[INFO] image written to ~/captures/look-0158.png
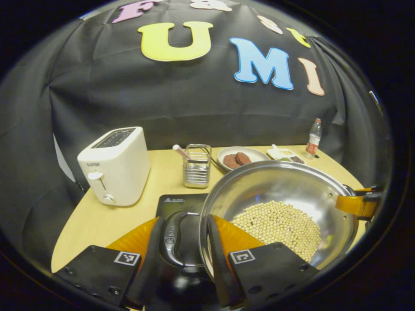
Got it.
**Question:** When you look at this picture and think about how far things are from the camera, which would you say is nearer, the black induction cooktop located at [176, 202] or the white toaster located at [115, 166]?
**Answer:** The white toaster

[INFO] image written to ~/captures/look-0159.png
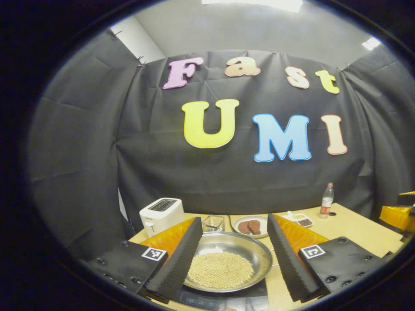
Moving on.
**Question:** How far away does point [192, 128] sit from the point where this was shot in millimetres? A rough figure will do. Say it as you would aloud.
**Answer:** Eight hundred twenty-nine millimetres

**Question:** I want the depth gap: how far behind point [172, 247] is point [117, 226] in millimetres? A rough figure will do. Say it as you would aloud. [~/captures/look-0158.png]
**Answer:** One hundred forty-three millimetres

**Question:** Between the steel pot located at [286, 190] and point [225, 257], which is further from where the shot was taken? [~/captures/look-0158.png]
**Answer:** The steel pot located at [286, 190]

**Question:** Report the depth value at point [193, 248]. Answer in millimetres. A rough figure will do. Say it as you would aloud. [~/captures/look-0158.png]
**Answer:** One hundred seventy-nine millimetres

